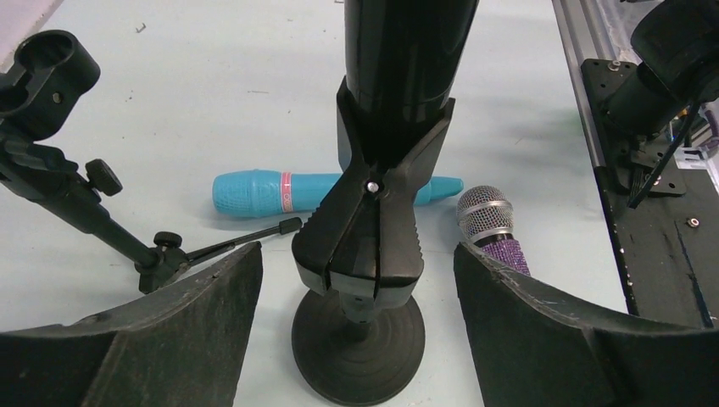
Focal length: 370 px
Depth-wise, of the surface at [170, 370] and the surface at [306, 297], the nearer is the surface at [170, 370].
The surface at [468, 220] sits 32.7 cm from the camera.
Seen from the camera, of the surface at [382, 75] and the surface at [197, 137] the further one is the surface at [197, 137].
